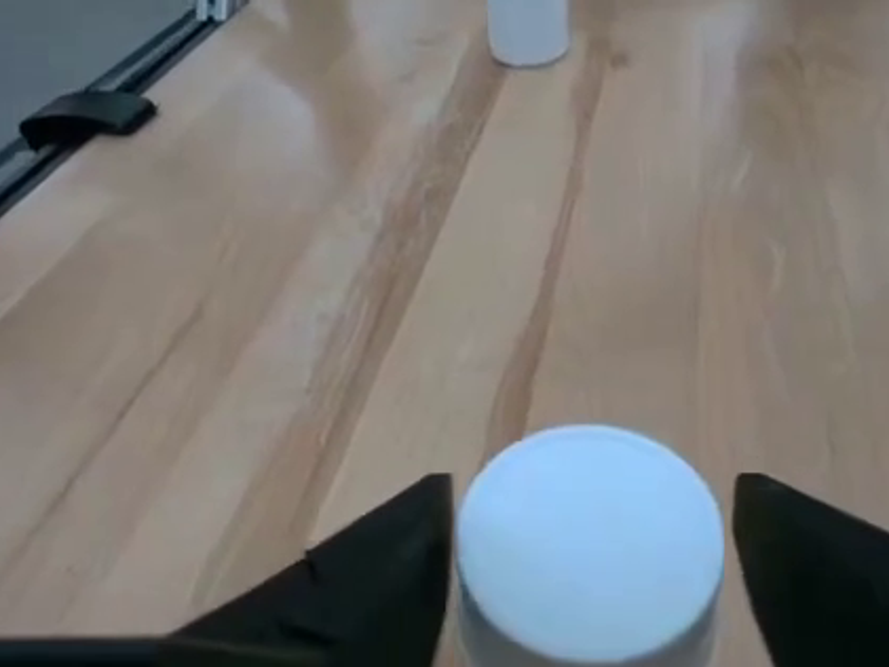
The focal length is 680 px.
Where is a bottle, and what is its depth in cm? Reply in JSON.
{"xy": [590, 526], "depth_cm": 8.8}
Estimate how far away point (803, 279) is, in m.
0.223
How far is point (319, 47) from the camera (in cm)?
37.0
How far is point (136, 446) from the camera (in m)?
0.193
